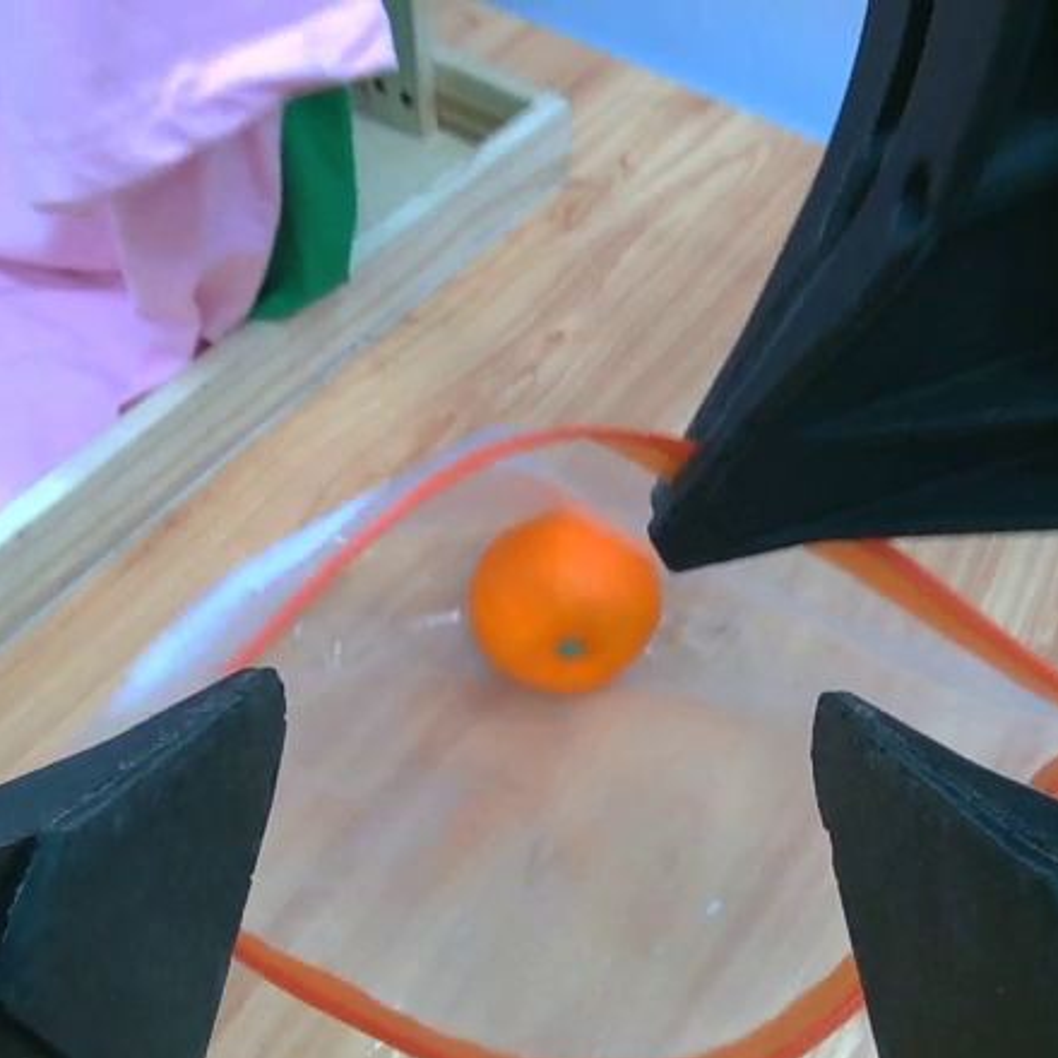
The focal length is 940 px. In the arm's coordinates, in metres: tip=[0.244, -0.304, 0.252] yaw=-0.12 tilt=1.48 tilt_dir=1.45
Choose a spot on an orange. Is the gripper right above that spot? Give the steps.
Orange: pixel (566, 599)
Where the gripper would land: (541, 1004)
Offset right in the image ≈ 0.007 m
Offset up in the image ≈ 0.142 m
Image right, in the arm's axes = (cos(yaw), sin(yaw)) = (cos(-0.12), sin(-0.12)) = (0.993, -0.120)
Image up, in the arm's axes = (-sin(yaw), cos(yaw)) = (0.120, 0.993)
Move = offset right * image right + offset up * image up = 0.007 * (0.993, -0.120) + 0.142 * (0.120, 0.993) = (0.024, 0.140) m
Target = tip + move = (0.244, -0.304) + (0.024, 0.140) = (0.268, -0.164) m
Length of the move = sqrt(0.024^2 + 0.140^2) = 0.142 m
Lined up (within 0.02 m)? 0.142 >= 0.02, so no
